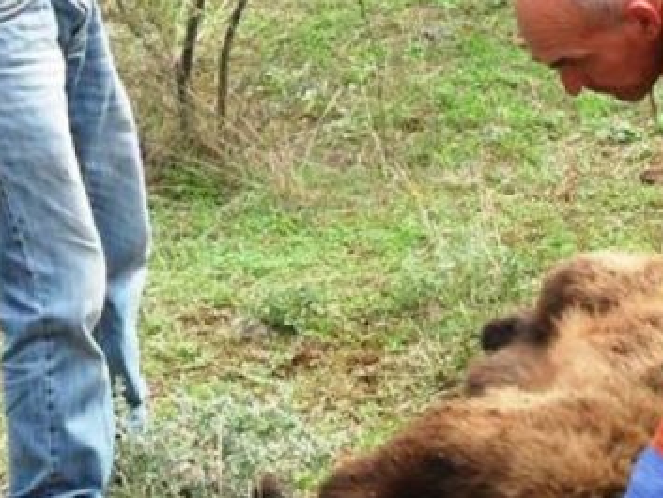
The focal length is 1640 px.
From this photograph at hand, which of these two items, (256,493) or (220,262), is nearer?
(256,493)

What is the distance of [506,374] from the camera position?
4.60m

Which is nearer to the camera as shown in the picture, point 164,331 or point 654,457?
point 654,457

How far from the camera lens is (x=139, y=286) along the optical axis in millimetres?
4297

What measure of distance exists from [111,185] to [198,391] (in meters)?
1.14

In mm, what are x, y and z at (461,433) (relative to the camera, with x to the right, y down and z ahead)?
(315, 448, 3983)

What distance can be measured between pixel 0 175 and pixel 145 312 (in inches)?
85.4

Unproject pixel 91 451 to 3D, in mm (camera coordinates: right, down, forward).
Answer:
(-527, 449, 3738)

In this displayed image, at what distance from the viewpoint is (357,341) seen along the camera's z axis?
539 centimetres

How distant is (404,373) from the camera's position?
514 cm

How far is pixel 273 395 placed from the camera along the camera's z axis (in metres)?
5.00

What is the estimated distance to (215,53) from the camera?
25.1ft

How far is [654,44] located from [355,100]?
422 cm

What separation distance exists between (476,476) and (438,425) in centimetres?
20

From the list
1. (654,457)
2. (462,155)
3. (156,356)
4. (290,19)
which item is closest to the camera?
(654,457)

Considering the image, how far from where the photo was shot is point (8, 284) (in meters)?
3.62

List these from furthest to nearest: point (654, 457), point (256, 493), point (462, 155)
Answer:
point (462, 155) > point (256, 493) > point (654, 457)

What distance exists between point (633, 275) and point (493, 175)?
2128mm

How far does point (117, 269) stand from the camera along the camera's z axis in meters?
4.23

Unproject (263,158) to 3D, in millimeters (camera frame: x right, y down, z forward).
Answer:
(-275, -374, 6859)

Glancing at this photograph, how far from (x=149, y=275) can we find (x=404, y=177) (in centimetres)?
124

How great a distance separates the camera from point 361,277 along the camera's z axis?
5.88 metres

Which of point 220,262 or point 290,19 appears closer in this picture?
point 220,262
